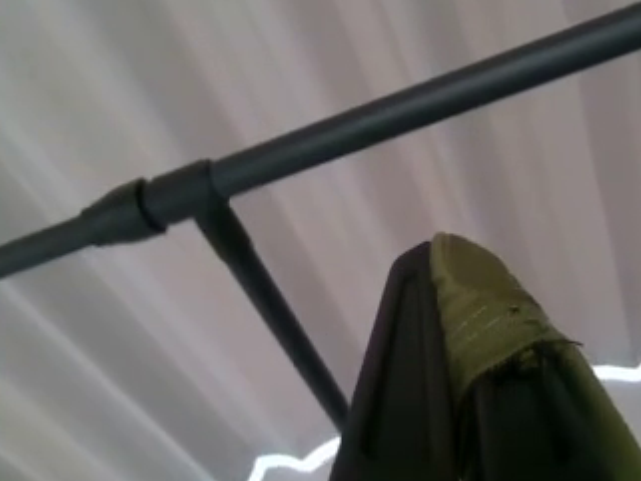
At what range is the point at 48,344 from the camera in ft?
4.29

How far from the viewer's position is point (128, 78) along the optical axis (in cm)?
97.5

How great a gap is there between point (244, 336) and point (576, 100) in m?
0.76

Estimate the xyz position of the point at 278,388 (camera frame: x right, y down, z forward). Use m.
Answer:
(-0.091, 0.327, 1.429)

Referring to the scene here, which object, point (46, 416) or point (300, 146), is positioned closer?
point (300, 146)

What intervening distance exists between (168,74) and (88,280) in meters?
0.45

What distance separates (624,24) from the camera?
0.30m

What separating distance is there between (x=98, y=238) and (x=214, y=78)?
0.63 meters

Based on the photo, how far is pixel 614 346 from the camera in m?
1.39

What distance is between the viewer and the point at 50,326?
1.27 meters

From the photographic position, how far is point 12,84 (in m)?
0.97

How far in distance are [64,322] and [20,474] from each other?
0.52m

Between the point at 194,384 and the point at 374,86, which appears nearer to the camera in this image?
the point at 374,86

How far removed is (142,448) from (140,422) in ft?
0.33

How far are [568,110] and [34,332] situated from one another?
41.64 inches

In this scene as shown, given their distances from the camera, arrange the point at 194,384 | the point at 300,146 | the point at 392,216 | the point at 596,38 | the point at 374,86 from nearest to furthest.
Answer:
1. the point at 596,38
2. the point at 300,146
3. the point at 374,86
4. the point at 392,216
5. the point at 194,384

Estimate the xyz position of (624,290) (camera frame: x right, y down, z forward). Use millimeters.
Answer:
(625, 102, 1285)

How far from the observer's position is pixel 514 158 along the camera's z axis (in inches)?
43.43

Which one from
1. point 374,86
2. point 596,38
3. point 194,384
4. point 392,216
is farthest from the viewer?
point 194,384

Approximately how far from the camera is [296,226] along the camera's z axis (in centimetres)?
117.8

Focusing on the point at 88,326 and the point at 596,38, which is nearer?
the point at 596,38

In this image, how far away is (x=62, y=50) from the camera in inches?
36.93

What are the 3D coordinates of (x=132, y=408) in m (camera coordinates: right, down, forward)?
(-0.401, 0.363, 1.419)
